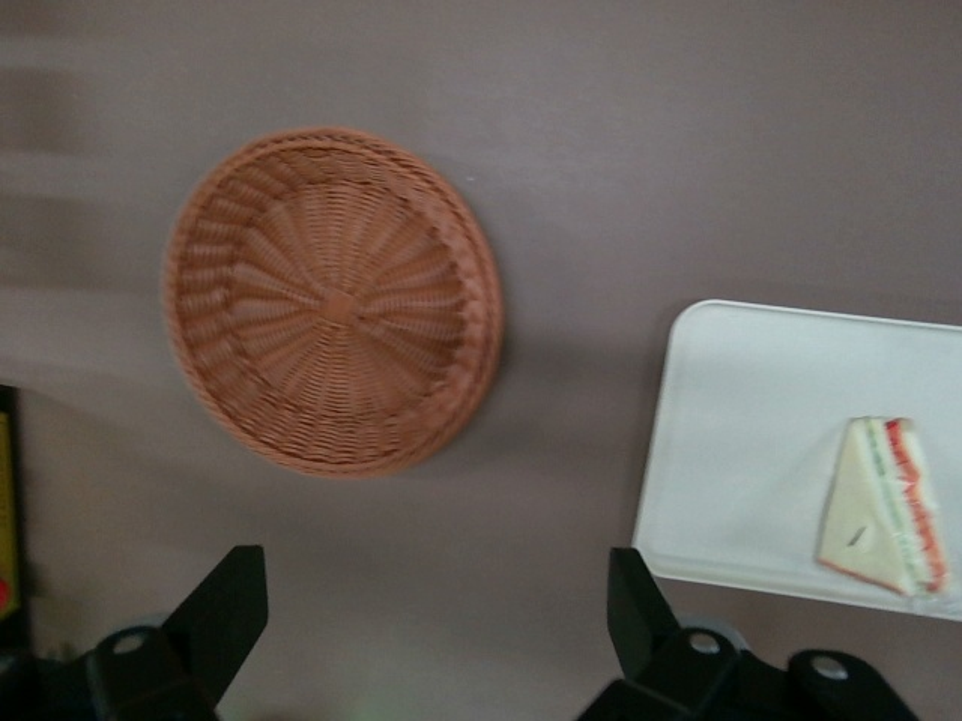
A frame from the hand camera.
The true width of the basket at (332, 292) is 29 centimetres.
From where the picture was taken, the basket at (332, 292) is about 52 centimetres away.
